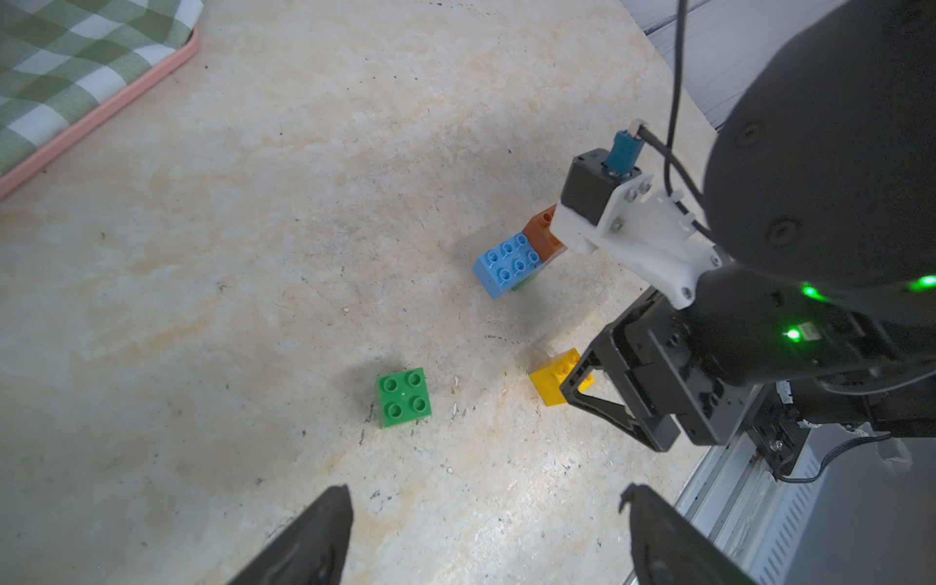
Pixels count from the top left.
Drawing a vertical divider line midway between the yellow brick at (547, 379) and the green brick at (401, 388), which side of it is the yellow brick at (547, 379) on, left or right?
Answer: right
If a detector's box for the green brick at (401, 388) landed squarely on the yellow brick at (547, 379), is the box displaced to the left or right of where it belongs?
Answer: right
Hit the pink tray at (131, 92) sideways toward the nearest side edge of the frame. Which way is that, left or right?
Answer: left
